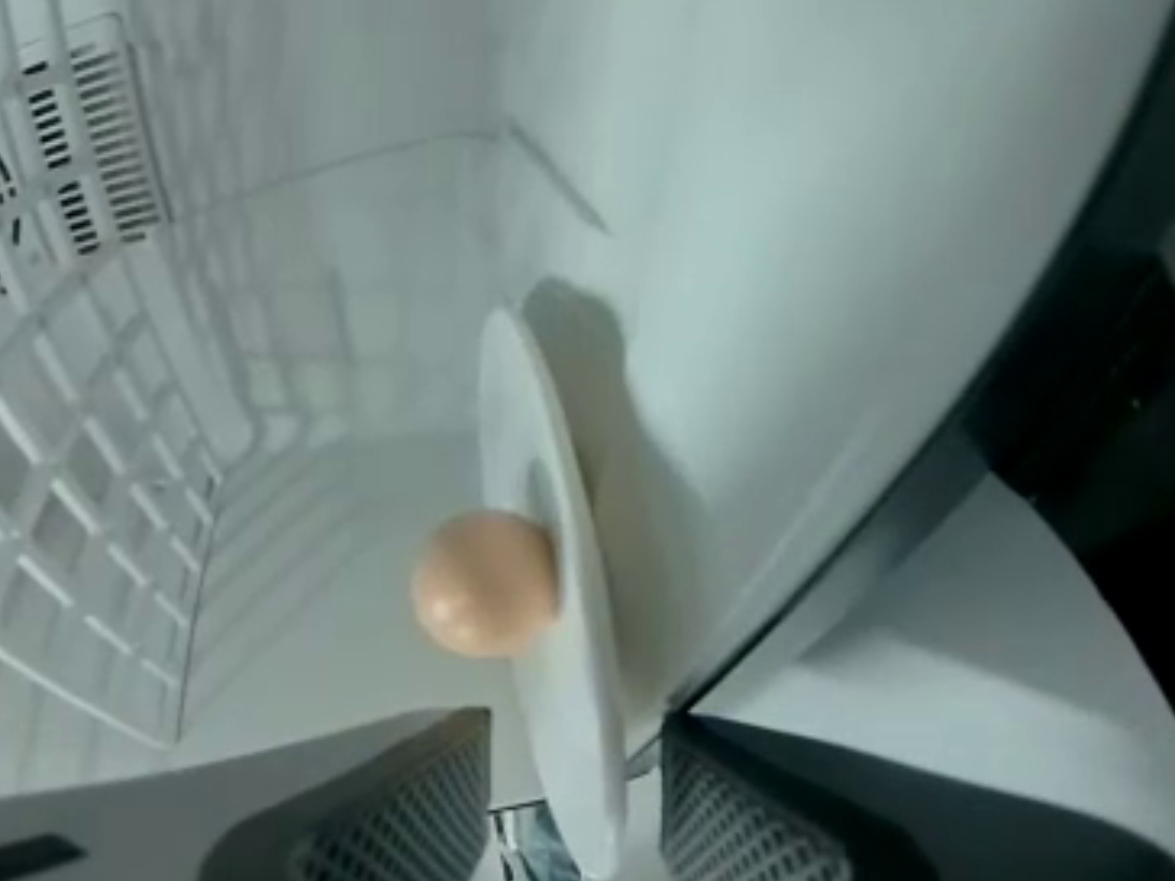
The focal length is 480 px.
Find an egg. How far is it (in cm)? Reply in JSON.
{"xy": [489, 582], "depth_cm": 11.9}
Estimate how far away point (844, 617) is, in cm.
12.0
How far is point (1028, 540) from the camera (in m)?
0.070
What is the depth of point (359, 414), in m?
0.264
